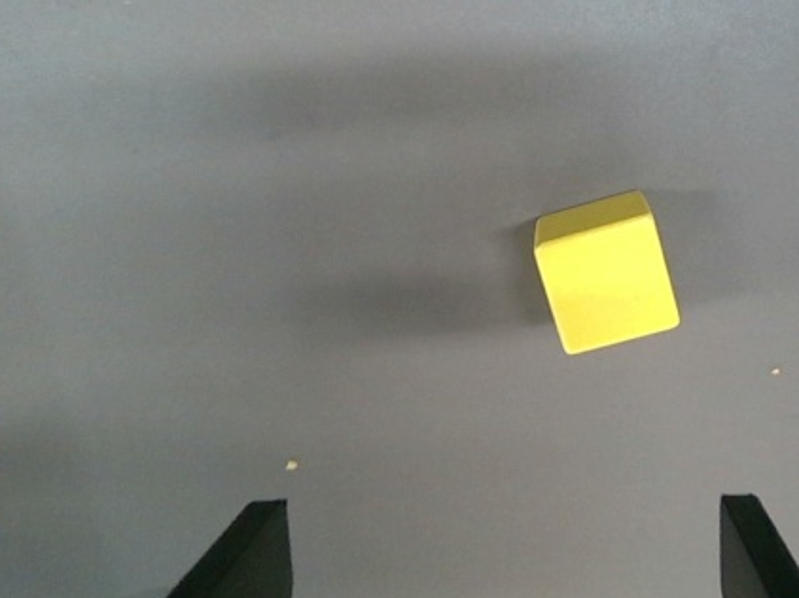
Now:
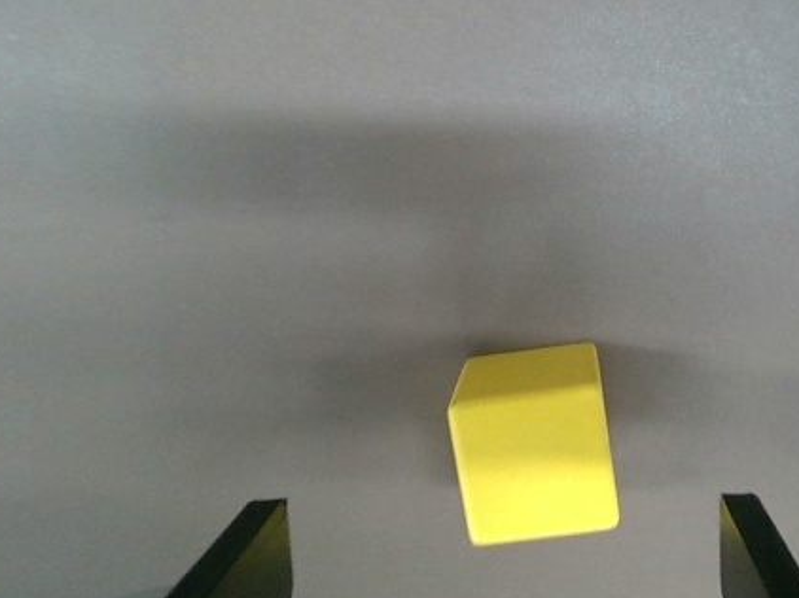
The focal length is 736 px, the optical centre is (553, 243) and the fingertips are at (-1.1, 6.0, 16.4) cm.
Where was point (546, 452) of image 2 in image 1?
[615, 273]
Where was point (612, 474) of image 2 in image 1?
[669, 283]
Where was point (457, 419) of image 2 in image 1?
[542, 256]
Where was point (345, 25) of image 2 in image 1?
out of view
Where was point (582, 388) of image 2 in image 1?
[637, 218]
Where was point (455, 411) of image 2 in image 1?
[540, 250]
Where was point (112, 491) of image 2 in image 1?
[269, 362]
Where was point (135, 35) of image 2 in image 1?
out of view
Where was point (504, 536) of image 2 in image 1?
[590, 344]
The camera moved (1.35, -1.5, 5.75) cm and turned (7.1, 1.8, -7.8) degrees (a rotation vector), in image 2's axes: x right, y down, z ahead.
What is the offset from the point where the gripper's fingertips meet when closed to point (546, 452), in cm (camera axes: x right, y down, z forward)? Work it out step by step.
In image 1: (615, 273)
Lens distortion: small
Without the rotation = (615, 273) rotated by (-7.1, -1.8, 7.8) degrees = (582, 372)
Parallax in y = 372 − 452 = -80 px
Pixels from centre = 372 − 243 = 129 px
Depth = (focal length × move down − pixels from centre × move ahead) / parallax = (736 × (-1.5) − 129 × 5.75) / (-80) = (-1104 − 741.75) / (-80) = -1845.75 / (-80) = 23.1 cm
Right of the camera = (x − centre x) × depth / focal length = (546 − 553) × 23.1 / 736 = -0.2 cm
Down from the camera = (y − centre y) × depth / focal length = (452 − 243) × 23.1 / 736 = 6.6 cm
Offset = (right, down, depth) − fingertips = (-0.2, 6.6, 23.1) − (-1.1, 6.0, 16.4) = (0.9, 0.6, 6.7) cm
Is that point where the fingertips would close? no
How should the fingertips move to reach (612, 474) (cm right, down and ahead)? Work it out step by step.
In image 1: (669, 283)
Lens distortion: small
Without the rotation = (669, 283) rotated by (-7.1, -1.8, 7.8) degrees = (634, 389)
Parallax in y = 389 − 474 = -85 px
Pixels from centre = 389 − 243 = 146 px
Depth = (focal length × move down − pixels from centre × move ahead) / parallax = (736 × (-1.5) − 146 × 5.75) / (-85) = (-1104 − 839.5) / (-85) = -1943.5 / (-85) = 22.9 cm
Right of the camera = (x − centre x) × depth / focal length = (612 − 553) × 22.9 / 736 = 1.8 cm
Down from the camera = (y − centre y) × depth / focal length = (474 − 243) × 22.9 / 736 = 7.2 cm
Offset = (right, down, depth) − fingertips = (1.8, 7.2, 22.9) − (-1.1, 6.0, 16.4) = (2.9, 1.2, 6.5) cm
Is that point where the fingertips would close? no
